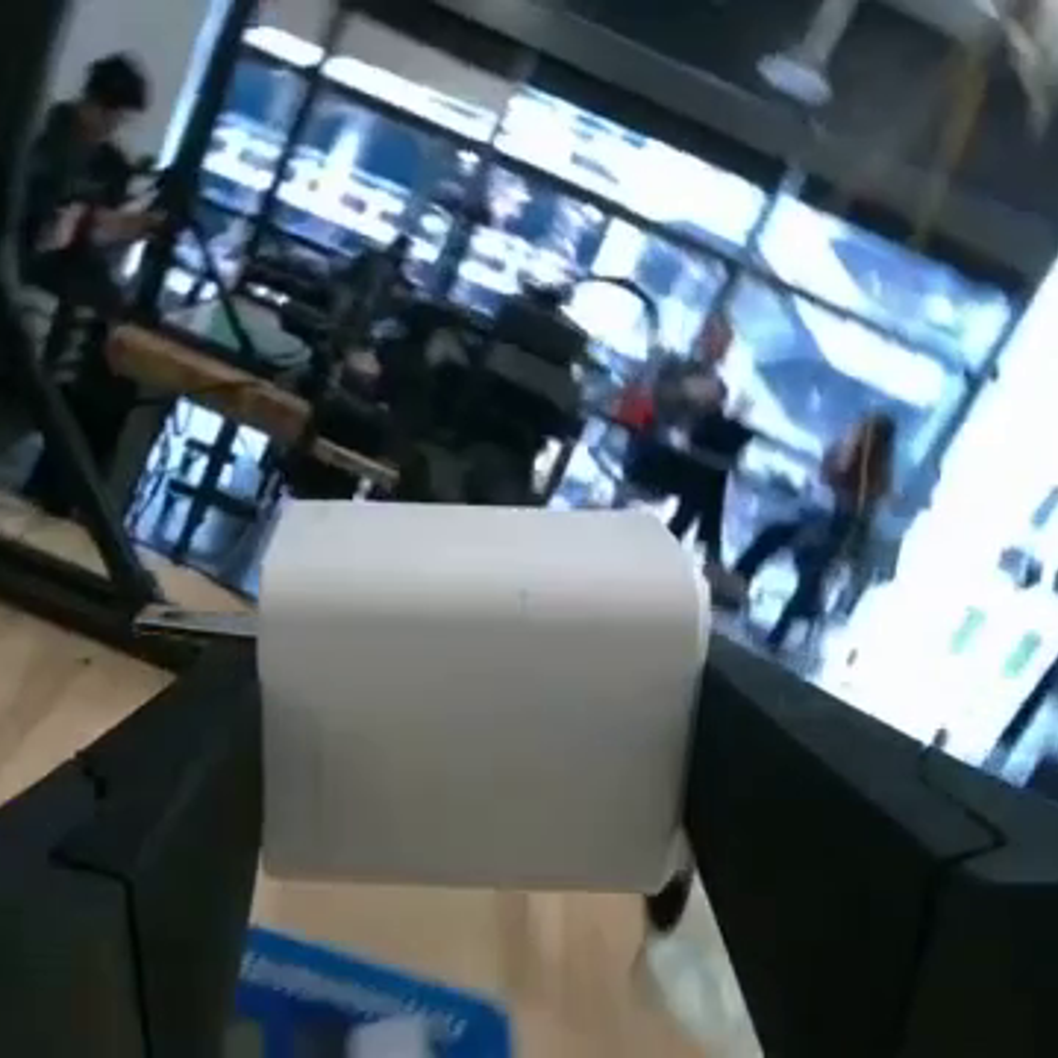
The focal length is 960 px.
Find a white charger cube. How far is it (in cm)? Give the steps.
Pixel: (480, 633)
Edges: (474, 886), (487, 510)
Size in the image = √((487 - 474)² + (886 - 510)²) = 376 px
True size ≈ 4.0 cm
Depth = focal length · true size / size in the image = 960 · 4.0 / 376 = 10.2 cm
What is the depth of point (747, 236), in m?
3.582
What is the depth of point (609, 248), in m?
3.643
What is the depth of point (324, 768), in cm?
9.7
